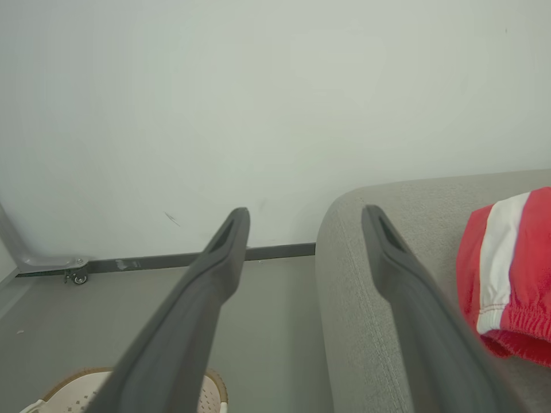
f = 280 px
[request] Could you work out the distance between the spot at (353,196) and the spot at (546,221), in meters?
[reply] 0.318 meters
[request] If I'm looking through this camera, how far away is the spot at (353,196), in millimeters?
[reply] 515 millimeters
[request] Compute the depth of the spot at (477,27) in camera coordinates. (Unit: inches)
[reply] 23.2 inches
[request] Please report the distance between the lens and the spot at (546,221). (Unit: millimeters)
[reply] 206 millimeters
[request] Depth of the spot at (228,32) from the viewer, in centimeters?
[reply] 61.8 centimeters
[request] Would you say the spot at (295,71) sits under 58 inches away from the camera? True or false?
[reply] True
